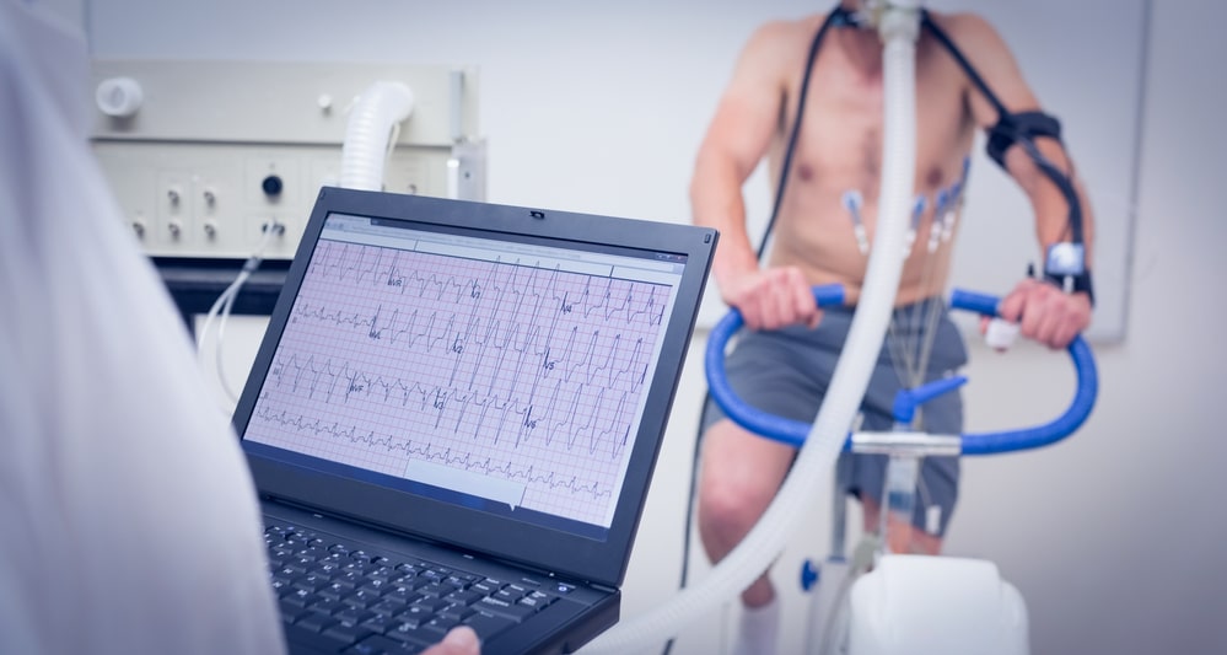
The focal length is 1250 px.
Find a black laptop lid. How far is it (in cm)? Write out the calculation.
Pixel: (474, 372)
Edges: (249, 380), (681, 365)
Span in the image = sqrt((681 - 249)^2 + (380 - 365)^2) = 432 px
Real span ≈ 36.2 cm
Distance = focal length * real span / span in the image = 1250 * 36.2 / 432 = 104.7 cm
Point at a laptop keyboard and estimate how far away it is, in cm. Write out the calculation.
Pixel: (385, 596)
Edges: (272, 581), (554, 601)
Span in the image = sqrt((554 - 272)^2 + (601 - 581)^2) = 283 px
Real span ≈ 21.1 cm
Distance = focal length * real span / span in the image = 1250 * 21.1 / 283 = 93.2 cm
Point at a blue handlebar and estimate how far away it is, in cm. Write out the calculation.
Pixel: (970, 440)
Edges: (709, 374), (1092, 400)
Span in the image = sqrt((1092 - 709)^2 + (400 - 374)^2) = 384 px
Real span ≈ 52.2 cm
Distance = focal length * real span / span in the image = 1250 * 52.2 / 384 = 169.9 cm
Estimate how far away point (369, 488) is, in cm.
105.4
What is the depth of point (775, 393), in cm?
239.8
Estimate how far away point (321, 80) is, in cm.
170.3
